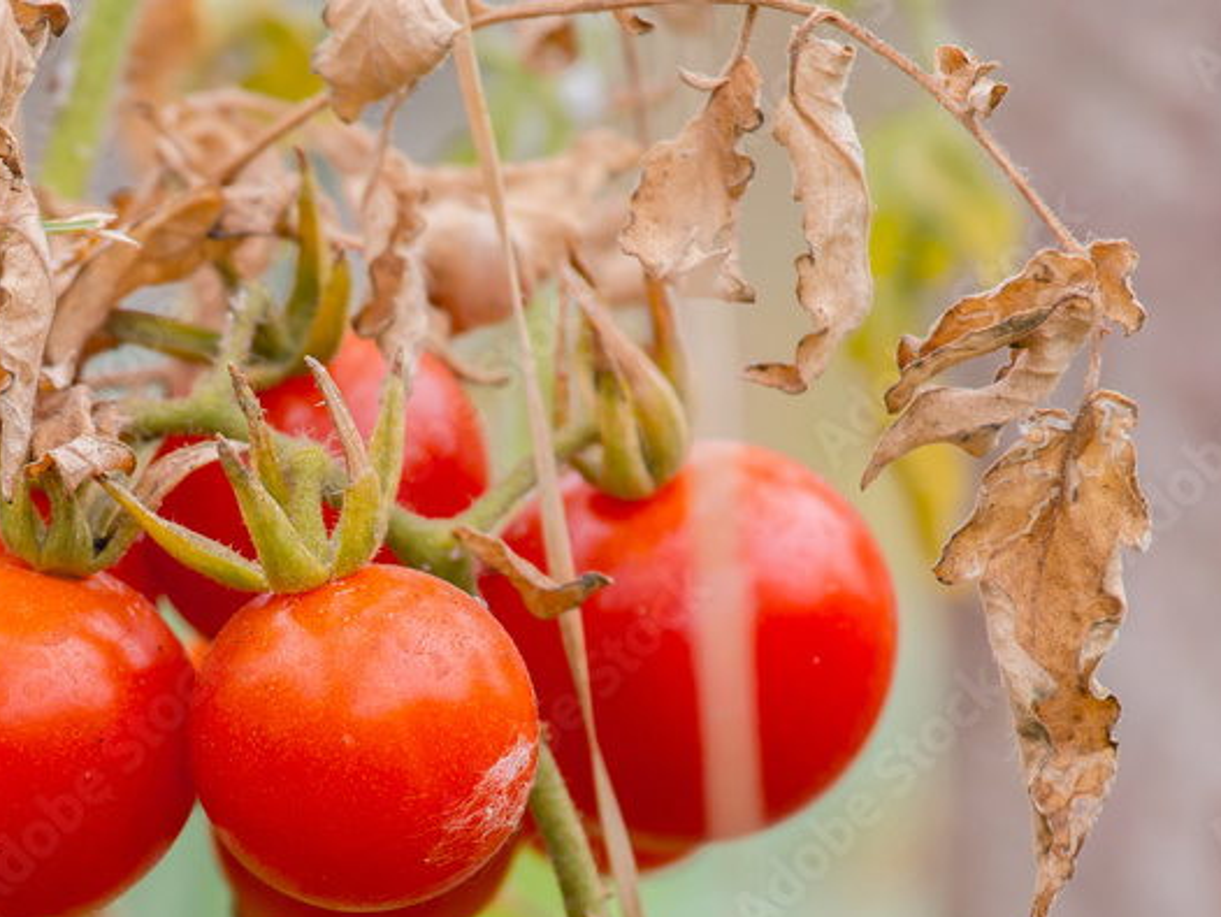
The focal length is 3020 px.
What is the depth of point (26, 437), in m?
0.212
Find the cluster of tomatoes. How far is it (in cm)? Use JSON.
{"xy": [323, 695], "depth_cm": 20.9}
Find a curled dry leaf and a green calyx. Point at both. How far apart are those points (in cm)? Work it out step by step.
Curled dry leaf: pixel (1055, 611), depth ≈ 21.7 cm
Green calyx: pixel (286, 493), depth ≈ 21.5 cm
Offset in the image plane ≈ 5.6 cm
Depth offset = 21.7 − 21.5 = 0.2 cm
Distance = √(offset in the image plane² + depth offset²) = √(5.6² + 0.2²) = 5.6 cm
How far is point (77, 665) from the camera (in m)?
0.215
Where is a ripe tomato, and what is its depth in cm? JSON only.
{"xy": [660, 637], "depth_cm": 23.7}
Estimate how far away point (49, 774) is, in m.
0.215
